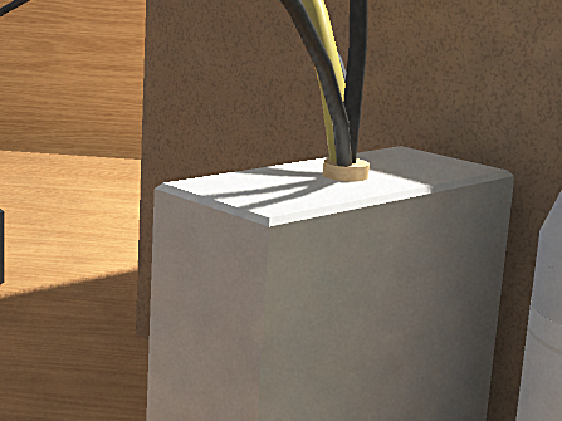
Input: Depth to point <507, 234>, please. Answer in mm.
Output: 411 millimeters
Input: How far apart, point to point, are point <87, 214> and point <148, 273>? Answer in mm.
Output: 271 millimeters
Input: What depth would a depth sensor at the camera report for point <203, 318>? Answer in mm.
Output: 345 millimeters
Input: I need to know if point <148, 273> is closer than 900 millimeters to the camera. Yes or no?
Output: yes
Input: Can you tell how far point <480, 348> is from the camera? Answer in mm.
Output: 416 millimeters
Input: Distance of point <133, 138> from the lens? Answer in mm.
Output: 1108 millimeters
